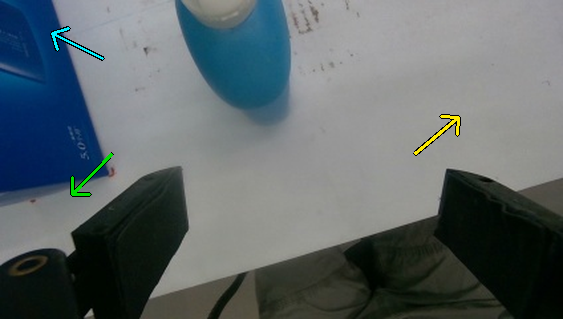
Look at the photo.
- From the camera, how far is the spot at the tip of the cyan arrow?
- 28.7 cm
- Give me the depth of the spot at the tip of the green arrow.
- 31.4 cm
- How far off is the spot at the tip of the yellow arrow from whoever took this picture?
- 29.8 cm
